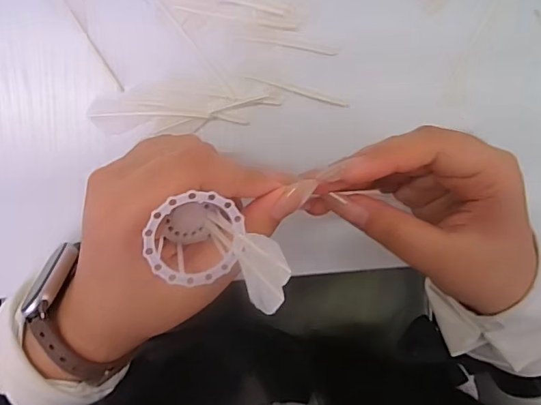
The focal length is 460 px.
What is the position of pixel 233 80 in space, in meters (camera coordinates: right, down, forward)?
(-0.021, -0.071, 0.267)

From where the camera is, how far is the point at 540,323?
0.240m

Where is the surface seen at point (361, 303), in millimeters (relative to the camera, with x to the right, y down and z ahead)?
(84, 94, 431)

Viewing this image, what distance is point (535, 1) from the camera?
11.16 inches

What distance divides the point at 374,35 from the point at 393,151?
107 mm

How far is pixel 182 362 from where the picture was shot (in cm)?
38.0

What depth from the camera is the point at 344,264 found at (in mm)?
278

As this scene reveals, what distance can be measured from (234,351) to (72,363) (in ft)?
0.610

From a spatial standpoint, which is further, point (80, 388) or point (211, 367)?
point (211, 367)

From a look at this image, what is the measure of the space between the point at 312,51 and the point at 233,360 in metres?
0.254

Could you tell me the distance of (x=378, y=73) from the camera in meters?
0.276

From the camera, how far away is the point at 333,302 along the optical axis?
436 mm

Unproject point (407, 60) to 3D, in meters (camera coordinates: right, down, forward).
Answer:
(0.082, -0.085, 0.277)

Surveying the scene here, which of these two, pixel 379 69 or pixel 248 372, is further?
pixel 248 372

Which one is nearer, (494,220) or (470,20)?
(494,220)

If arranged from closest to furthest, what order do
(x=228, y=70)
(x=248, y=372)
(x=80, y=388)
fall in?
(x=80, y=388) → (x=228, y=70) → (x=248, y=372)

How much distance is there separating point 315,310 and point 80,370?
0.249 metres

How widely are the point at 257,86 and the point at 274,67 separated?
16 mm

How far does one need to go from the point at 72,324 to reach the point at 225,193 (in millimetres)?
105

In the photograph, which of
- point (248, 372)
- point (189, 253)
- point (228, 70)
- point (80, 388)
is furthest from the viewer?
point (248, 372)

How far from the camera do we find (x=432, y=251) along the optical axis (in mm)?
212

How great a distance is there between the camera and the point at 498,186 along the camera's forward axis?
0.693ft

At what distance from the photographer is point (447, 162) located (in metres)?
0.203
